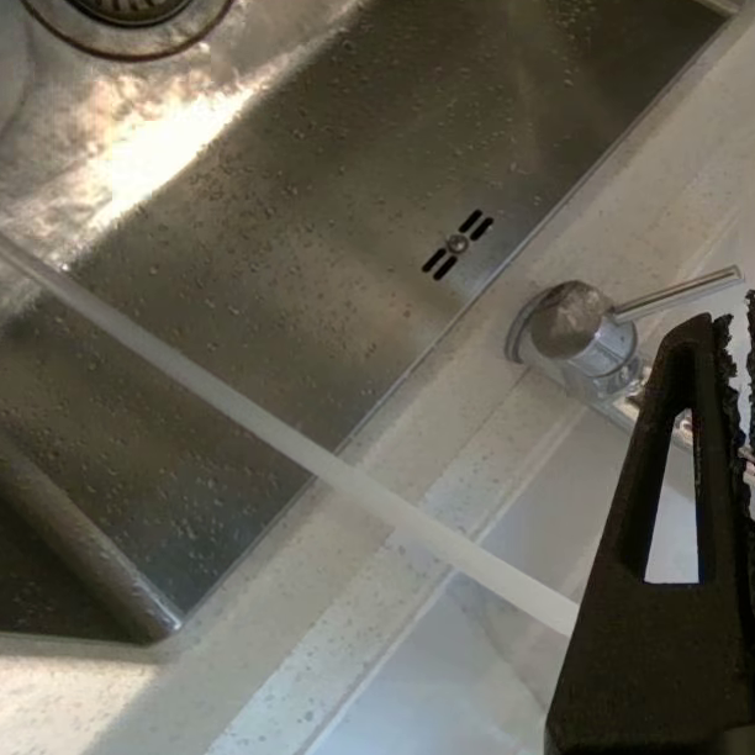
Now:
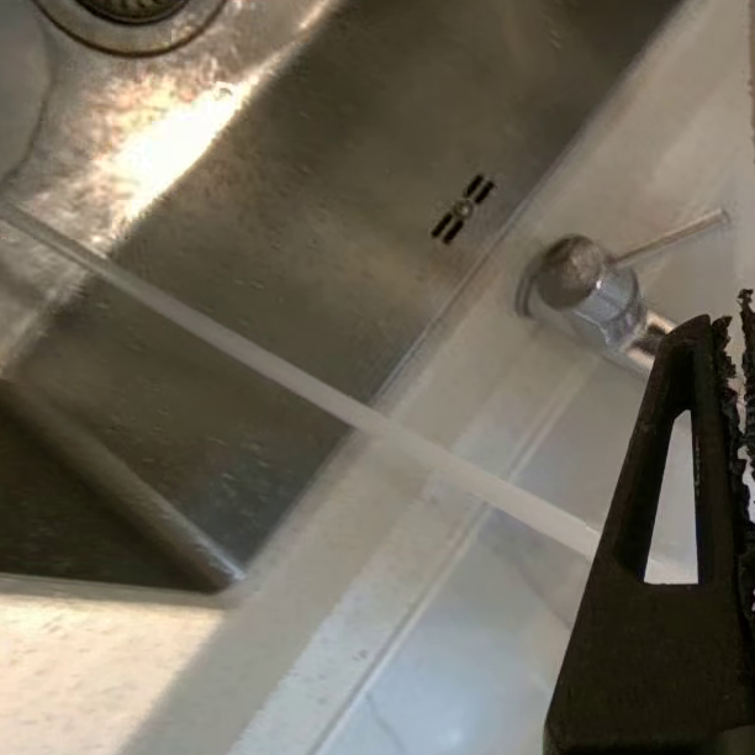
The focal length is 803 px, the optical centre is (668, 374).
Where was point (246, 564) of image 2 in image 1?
[188, 613]
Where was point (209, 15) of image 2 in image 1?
[207, 23]
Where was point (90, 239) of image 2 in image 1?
[51, 249]
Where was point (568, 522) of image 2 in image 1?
[536, 590]
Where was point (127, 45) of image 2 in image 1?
[115, 47]
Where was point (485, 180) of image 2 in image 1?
[483, 216]
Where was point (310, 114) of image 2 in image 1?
[303, 133]
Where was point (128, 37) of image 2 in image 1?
[117, 39]
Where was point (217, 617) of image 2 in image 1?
[149, 673]
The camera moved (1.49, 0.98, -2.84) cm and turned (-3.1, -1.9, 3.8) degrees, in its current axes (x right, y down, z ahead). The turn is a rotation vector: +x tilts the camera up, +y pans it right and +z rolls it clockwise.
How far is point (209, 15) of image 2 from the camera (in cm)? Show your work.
Same point in image 1: (207, 23)
Lens distortion: small
With the camera's turn undone = (207, 23) rotated by (3.1, 1.9, -3.8) degrees = (208, 8)
Parallax in y = 8 - 15 = -7 px, too small to triangulate
Depth ≈ 58.0 cm
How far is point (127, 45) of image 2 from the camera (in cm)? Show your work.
Same point in image 1: (115, 47)
Lens distortion: small
With the camera's turn undone = (115, 47) rotated by (3.1, 1.9, -3.8) degrees = (120, 40)
Parallax in x = 120 - 127 = -7 px, too small to triangulate
Depth ≈ 56.0 cm
